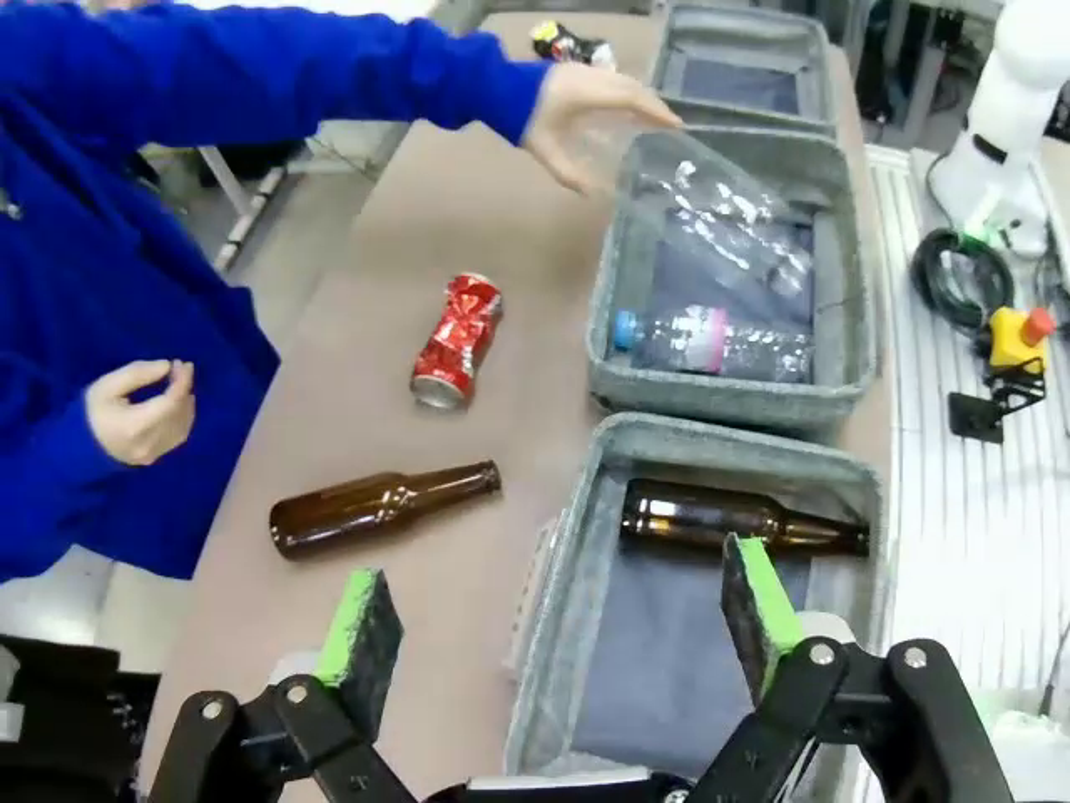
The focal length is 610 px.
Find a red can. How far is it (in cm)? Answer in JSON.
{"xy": [447, 363], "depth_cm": 52.0}
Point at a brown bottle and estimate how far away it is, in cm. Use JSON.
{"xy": [310, 522], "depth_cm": 46.1}
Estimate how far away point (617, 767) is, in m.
0.38
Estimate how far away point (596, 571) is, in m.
0.46
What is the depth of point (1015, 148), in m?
0.57
